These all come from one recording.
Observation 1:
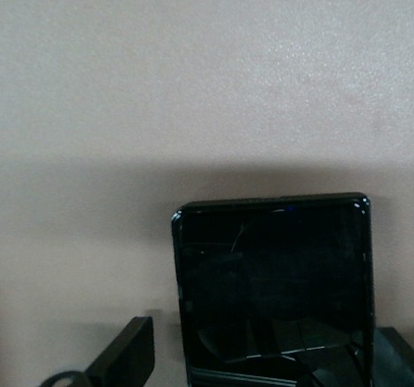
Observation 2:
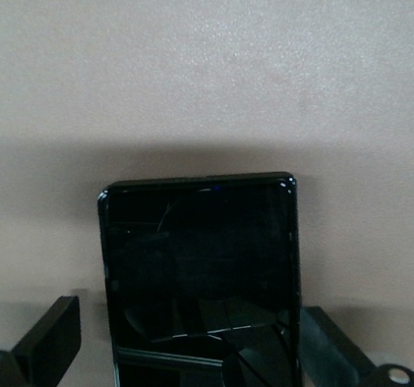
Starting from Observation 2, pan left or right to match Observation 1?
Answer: left
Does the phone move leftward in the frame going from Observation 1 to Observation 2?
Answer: yes
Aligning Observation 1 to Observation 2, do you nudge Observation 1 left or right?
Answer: left
